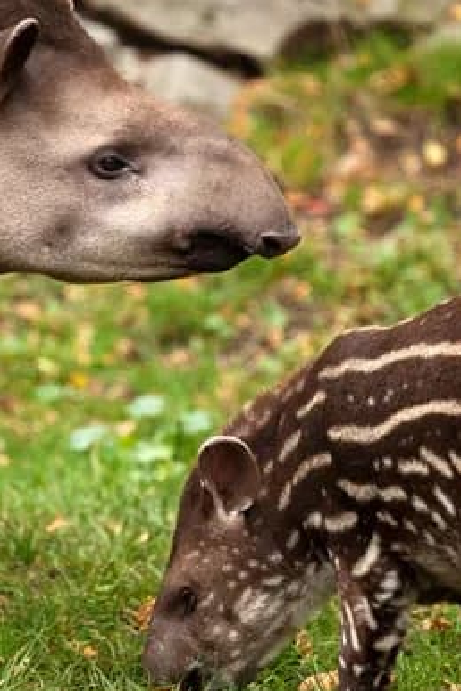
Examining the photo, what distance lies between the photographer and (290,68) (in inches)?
572

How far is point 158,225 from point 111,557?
5.57ft

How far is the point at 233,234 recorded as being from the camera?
5844mm

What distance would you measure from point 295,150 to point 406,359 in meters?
8.11

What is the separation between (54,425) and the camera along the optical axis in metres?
10.8

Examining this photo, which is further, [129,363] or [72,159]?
[129,363]

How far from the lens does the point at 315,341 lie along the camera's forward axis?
456 inches

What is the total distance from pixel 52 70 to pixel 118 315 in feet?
20.7

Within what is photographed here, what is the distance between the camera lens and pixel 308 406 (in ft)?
19.1

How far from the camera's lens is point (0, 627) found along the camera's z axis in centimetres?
652

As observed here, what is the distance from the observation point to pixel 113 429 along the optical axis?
1045cm

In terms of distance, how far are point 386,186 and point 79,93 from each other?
7.33 metres

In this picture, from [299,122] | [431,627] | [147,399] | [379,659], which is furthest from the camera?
[299,122]

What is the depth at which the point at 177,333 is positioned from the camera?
40.0 feet

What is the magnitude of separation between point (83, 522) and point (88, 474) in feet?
4.05

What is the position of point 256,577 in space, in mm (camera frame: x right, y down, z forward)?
(82, 737, 6129)

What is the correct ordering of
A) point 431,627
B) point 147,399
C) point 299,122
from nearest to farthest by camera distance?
point 431,627
point 147,399
point 299,122

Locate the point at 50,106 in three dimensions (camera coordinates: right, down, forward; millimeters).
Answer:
(-562, -749, 6037)

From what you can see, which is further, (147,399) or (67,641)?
(147,399)

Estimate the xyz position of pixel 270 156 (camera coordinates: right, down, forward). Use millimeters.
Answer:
(280, -1320, 13455)

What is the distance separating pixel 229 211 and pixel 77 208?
1.69 feet

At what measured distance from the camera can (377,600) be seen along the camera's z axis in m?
5.54
